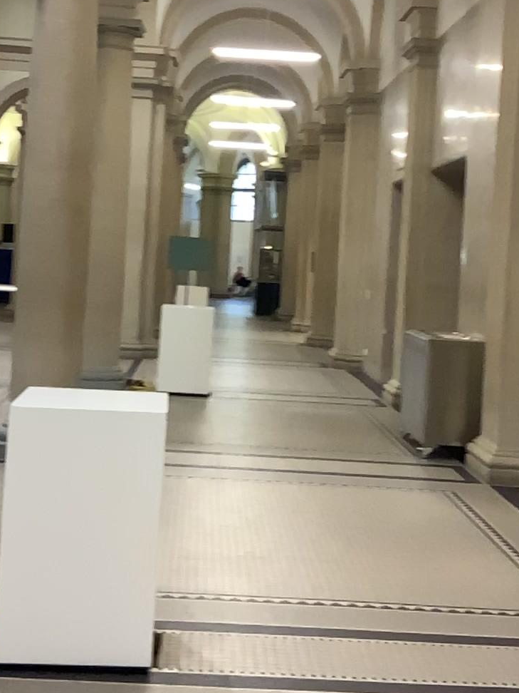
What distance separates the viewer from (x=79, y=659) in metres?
4.45

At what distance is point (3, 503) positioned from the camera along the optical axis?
4.45 m

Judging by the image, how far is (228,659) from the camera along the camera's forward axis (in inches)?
182

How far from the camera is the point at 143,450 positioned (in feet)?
14.5

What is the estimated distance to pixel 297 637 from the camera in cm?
490
